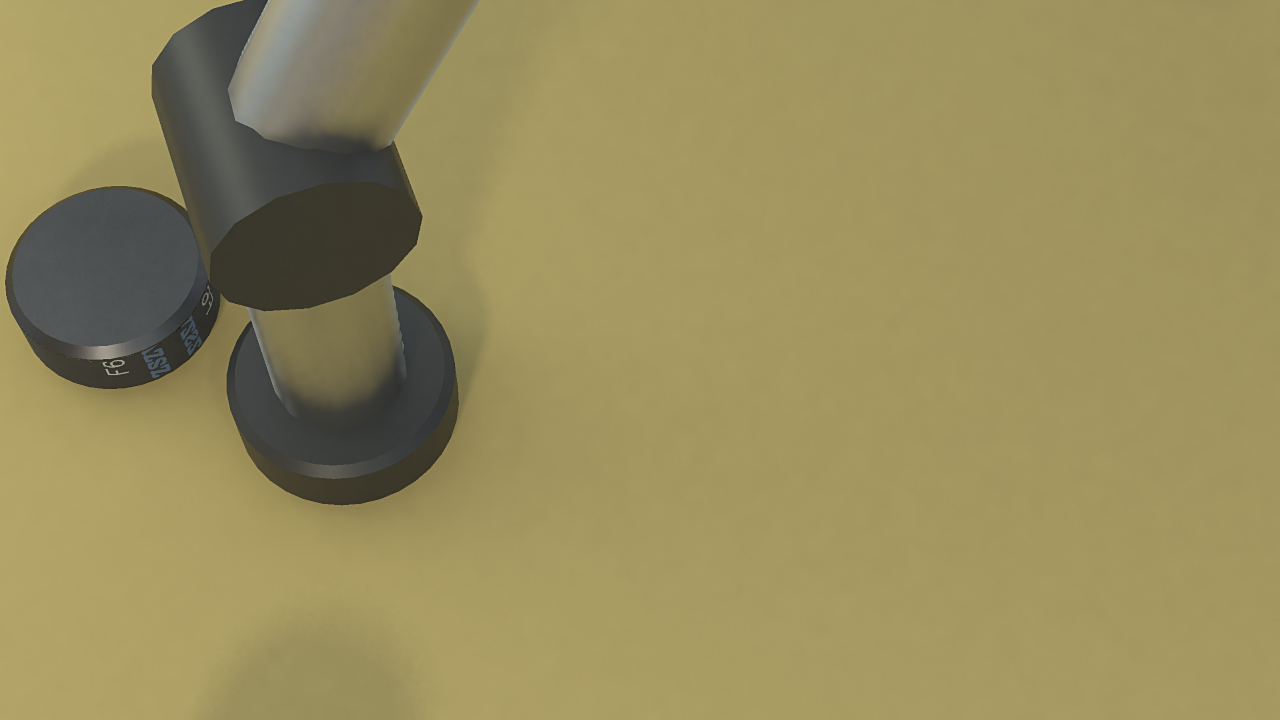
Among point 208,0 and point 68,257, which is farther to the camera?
point 208,0

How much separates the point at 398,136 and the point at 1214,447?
389 millimetres

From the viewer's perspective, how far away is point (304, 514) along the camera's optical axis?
748mm

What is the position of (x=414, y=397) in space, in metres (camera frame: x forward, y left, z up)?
(0.735, 0.092, -0.015)

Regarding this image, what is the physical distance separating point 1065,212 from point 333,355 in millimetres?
352

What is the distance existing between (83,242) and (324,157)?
24.5cm

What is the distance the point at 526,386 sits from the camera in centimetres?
77.8

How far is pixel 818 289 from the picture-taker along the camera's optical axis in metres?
0.805

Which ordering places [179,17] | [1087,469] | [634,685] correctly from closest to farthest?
1. [634,685]
2. [1087,469]
3. [179,17]

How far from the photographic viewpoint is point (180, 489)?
751 mm

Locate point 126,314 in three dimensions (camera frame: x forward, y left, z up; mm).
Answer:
(749, 213, 19)

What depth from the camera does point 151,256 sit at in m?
0.762

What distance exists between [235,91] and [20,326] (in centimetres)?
23.4

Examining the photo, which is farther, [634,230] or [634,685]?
[634,230]

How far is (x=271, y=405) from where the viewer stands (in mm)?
732

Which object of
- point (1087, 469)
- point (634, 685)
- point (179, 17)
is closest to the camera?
point (634, 685)

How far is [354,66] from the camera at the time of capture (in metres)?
0.535

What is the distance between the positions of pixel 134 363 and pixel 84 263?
0.049 metres

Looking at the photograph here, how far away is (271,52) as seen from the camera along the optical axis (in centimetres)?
54.6

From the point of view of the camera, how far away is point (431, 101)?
2.775ft

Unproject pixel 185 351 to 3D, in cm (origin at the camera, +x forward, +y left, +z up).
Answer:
(76.8, 19.3, 0.4)

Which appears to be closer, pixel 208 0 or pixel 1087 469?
pixel 1087 469

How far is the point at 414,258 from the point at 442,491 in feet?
0.374
